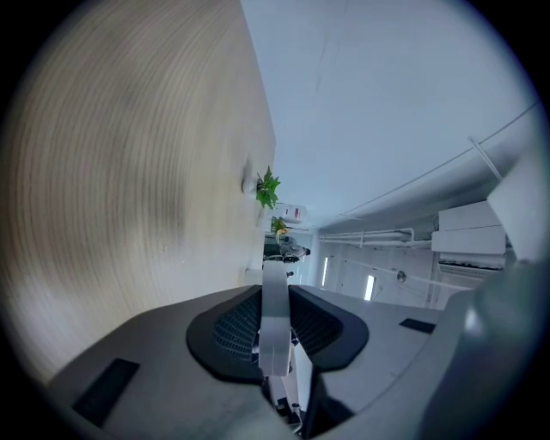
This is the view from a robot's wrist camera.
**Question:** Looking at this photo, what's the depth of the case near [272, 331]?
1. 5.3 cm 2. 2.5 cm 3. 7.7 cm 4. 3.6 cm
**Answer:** 3

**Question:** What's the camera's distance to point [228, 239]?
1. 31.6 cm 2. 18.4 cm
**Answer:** 1

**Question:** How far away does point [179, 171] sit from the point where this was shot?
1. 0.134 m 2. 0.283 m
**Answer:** 1

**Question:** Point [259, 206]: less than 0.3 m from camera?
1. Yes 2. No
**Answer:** 2

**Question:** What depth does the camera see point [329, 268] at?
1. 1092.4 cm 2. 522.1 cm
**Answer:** 2

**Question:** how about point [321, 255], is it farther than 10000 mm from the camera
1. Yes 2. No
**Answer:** 2

